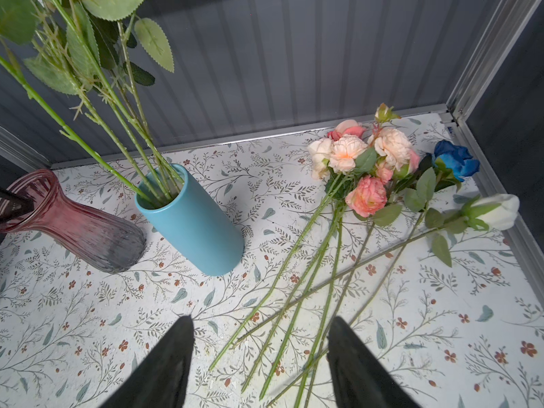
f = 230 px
The distance between the lens and the blue vase is 0.294 m.
To center on the blue vase, the arm must translate left.
